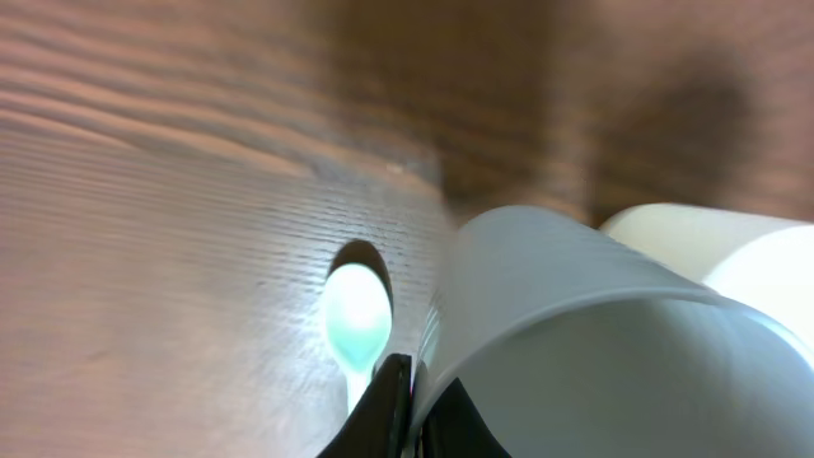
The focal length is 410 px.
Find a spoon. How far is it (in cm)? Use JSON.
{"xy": [354, 299], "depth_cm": 20.0}
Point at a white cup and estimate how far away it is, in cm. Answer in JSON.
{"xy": [606, 358], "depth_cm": 13.2}
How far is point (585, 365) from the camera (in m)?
0.133
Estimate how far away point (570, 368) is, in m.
0.135
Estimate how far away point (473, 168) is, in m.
0.195
